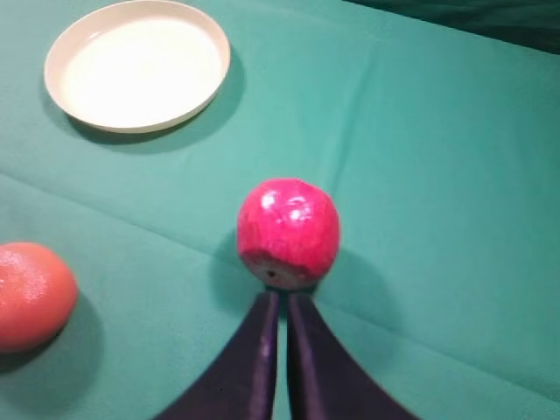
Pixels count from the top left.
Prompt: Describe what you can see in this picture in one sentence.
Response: A shiny pinkish-red round fruit sits in front of my dark gripper on a green surface, with another red round fruit at the left edge and a cream-coloured round dish at the top left.

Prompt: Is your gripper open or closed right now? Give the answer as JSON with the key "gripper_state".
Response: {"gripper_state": "nearly closed"}

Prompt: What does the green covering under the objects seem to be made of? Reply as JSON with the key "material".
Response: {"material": "fabric"}

Prompt: Can I get the width of the apple at (288,231), in centimetres?
Response: 7.2cm

Prompt: Kindly provide the distance between the yellow plate at (136,64) and the apple at (288,231). In centimetres, please.
Response: 28.6cm

Prompt: How much distance separates the camera from the yellow plate at (136,64), in centimetres?
Response: 45.6cm

